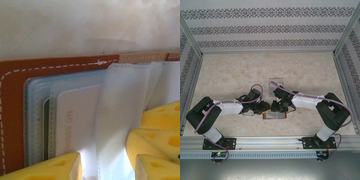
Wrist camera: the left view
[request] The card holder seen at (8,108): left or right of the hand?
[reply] Pretty sure it's left.
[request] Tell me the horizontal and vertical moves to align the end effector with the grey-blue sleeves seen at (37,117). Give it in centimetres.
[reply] The move is 2.7 centimeters left and 2.8 centimeters up.
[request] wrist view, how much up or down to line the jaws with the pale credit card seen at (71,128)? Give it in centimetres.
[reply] Nudge it 1.7 centimeters up.
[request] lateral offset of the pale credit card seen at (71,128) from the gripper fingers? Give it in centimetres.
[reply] It's 1.6 centimeters left.
